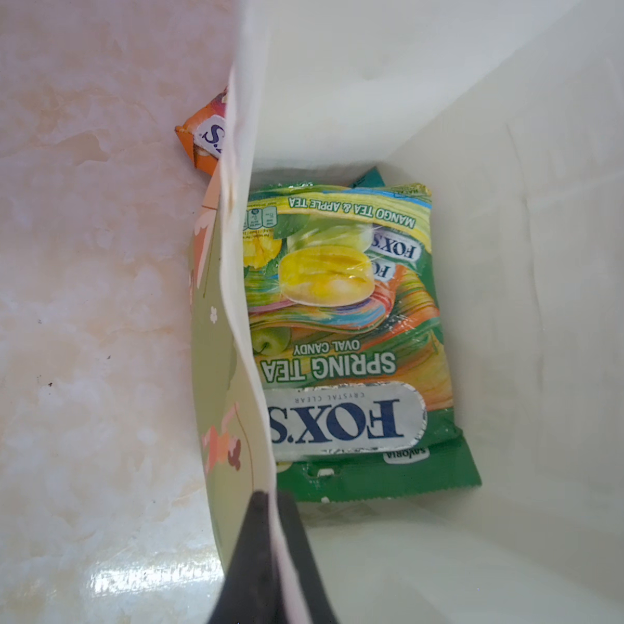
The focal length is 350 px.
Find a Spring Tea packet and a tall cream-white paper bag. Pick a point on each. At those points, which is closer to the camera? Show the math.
Spring Tea packet: at (339, 282), depth ~ 18.8 cm
Tall cream-white paper bag: at (526, 105), depth ~ 14.5 cm
Compare the depths: 14.5 < 18.8
Closer: tall cream-white paper bag
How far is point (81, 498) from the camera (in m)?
0.271
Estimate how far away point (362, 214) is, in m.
0.191
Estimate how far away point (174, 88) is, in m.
0.336
